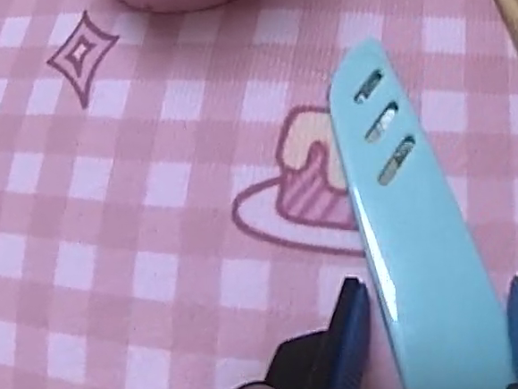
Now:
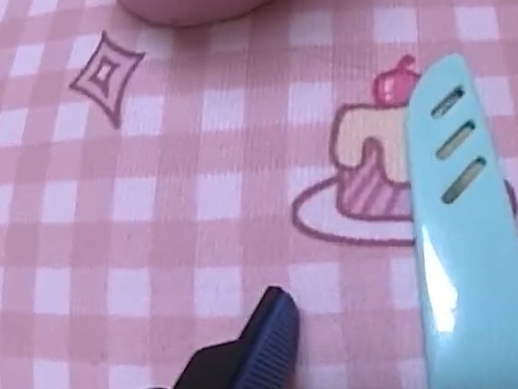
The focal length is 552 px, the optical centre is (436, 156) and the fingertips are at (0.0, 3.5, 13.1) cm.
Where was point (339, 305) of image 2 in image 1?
[266, 304]
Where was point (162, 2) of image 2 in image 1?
out of view
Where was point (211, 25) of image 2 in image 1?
[184, 14]
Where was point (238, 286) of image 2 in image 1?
[173, 273]
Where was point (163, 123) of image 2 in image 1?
[126, 108]
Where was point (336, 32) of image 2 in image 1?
[301, 32]
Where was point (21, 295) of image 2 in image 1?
out of view
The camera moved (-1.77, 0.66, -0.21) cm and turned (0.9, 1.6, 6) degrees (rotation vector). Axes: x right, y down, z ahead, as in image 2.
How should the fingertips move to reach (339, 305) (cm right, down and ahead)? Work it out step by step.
In image 1: (266, 304)
Lens distortion: too large to triangulate
Depth by eye ≈ 12.4 cm
Right of the camera ≈ -2.2 cm
Down from the camera ≈ 3.5 cm
From the fingertips = (right, down, depth) - fingertips = (-2.2, 3.5, 12.4) - (0.0, 3.5, 13.1) = (-2.2, 0.0, -0.7) cm
Would closing now pinch that exact spot? maybe
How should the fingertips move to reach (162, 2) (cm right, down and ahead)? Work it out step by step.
In image 1: out of view, so can't triangulate
Depth by eye ≈ 13.8 cm
Right of the camera ≈ -7.7 cm
Down from the camera ≈ -4.4 cm
From the fingertips = (right, down, depth) - fingertips = (-7.7, -4.4, 13.8) - (0.0, 3.5, 13.1) = (-7.7, -7.9, 0.7) cm
Would closing now pinch that exact spot? no
